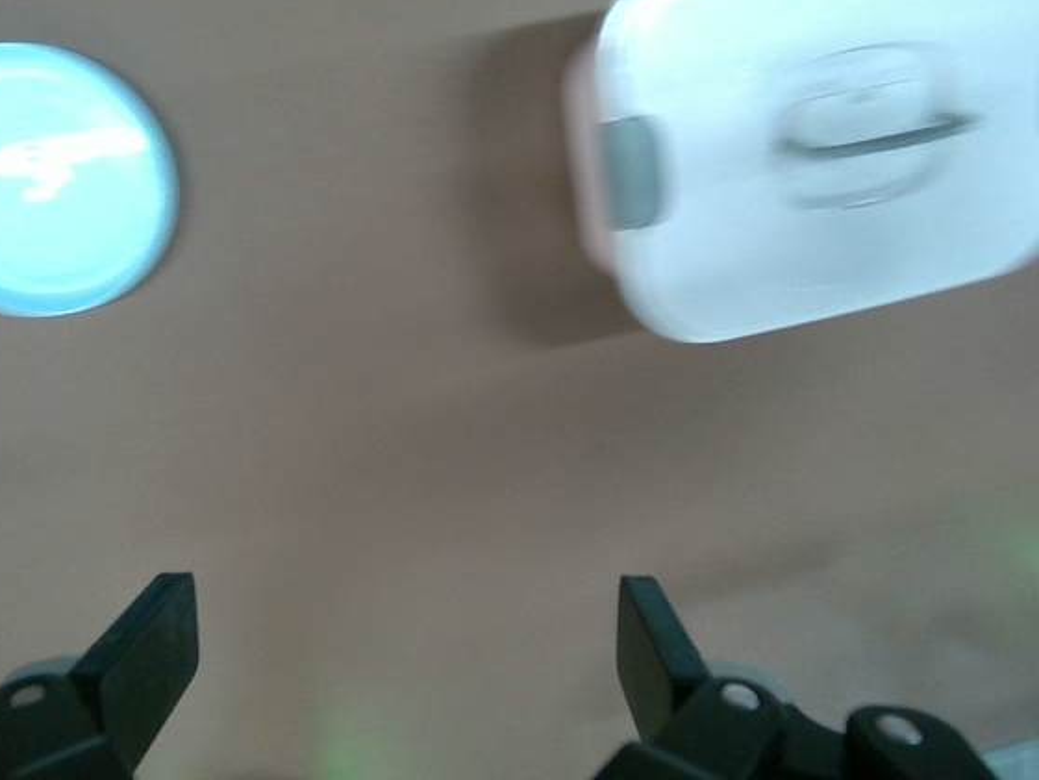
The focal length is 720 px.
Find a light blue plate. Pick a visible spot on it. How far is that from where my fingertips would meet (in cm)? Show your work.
Where the fingertips would meet: pixel (407, 614), depth ≈ 16.4 cm
Light blue plate: pixel (25, 188), depth ≈ 50.4 cm
Forward = object depth - fingertip depth = 50.4 - 16.4 = 34.0 cm
Right of the fingertips ≈ -29.2 cm
Down from the fingertips ≈ -17.2 cm
Straight-line distance = √(forward² + right² + down²) = √(34.0² + (-29.2)² + (-17.2)²) = 48.0 cm
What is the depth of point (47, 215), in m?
0.51
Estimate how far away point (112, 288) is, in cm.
52.4
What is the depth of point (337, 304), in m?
0.57
